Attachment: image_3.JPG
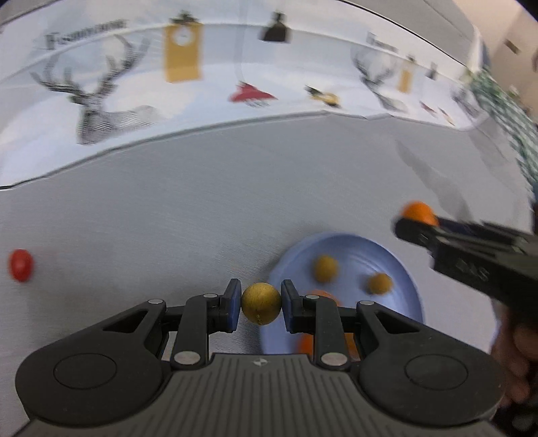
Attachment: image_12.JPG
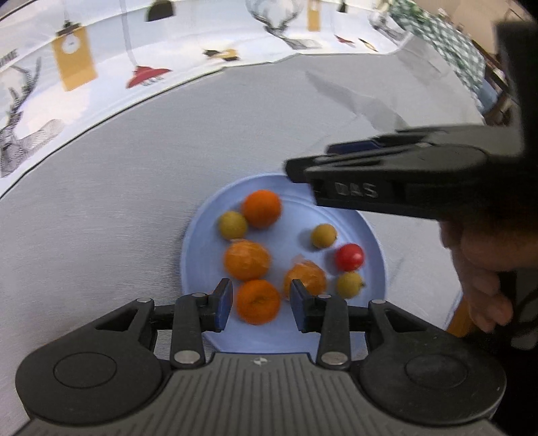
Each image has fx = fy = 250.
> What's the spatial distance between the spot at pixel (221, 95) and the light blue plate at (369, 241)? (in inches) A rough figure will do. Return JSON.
{"estimate_in": 11}
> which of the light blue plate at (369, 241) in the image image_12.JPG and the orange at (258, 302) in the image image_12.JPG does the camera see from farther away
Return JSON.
{"estimate": "light blue plate"}
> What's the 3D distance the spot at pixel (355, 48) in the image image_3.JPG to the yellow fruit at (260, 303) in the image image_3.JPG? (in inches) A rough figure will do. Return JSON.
{"estimate_in": 23}
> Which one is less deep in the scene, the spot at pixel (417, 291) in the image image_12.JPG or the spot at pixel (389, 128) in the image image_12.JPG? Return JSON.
{"estimate": "spot at pixel (417, 291) in the image image_12.JPG"}
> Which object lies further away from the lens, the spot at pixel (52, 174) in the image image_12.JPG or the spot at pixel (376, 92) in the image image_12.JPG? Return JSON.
{"estimate": "spot at pixel (376, 92) in the image image_12.JPG"}
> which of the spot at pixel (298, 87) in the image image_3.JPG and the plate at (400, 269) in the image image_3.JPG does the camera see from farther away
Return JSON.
{"estimate": "spot at pixel (298, 87) in the image image_3.JPG"}
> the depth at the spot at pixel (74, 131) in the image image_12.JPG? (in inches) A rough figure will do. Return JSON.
{"estimate_in": 10}
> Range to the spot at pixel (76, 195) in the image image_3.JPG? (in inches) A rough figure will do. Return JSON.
{"estimate_in": 9}
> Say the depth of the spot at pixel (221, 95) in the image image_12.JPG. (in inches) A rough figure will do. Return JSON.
{"estimate_in": 13}
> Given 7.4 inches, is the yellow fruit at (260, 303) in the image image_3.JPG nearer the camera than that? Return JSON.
{"estimate": true}
